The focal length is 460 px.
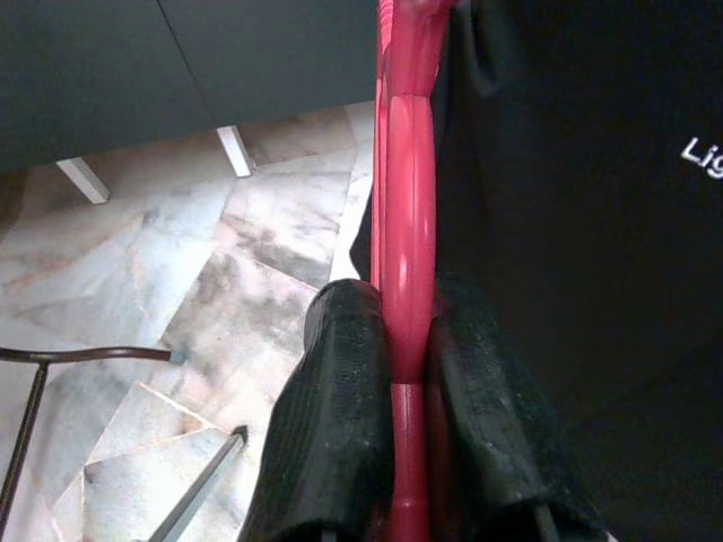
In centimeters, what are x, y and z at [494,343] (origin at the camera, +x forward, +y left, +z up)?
(6.7, -1.9, -1.0)

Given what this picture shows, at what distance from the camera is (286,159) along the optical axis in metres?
1.218

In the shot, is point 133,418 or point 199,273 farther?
point 199,273

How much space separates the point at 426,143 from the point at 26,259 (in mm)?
1347

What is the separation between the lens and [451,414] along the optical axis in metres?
0.061

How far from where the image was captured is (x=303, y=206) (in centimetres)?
111.4

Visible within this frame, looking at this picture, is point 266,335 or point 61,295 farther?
point 61,295

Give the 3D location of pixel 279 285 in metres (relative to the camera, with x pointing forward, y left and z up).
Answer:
(0.992, 0.188, -0.027)

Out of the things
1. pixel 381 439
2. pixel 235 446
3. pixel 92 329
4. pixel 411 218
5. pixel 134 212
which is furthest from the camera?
pixel 134 212

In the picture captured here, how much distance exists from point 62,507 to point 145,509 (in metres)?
0.152

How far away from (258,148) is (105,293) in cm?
53.5

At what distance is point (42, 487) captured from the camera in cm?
81.1

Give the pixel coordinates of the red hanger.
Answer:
(404, 226)

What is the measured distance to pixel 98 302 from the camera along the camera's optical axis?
102.6 cm

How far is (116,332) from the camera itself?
0.973 metres

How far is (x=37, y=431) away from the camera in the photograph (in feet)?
2.854

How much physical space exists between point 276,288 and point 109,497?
477 mm

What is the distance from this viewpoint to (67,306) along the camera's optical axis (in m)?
1.028
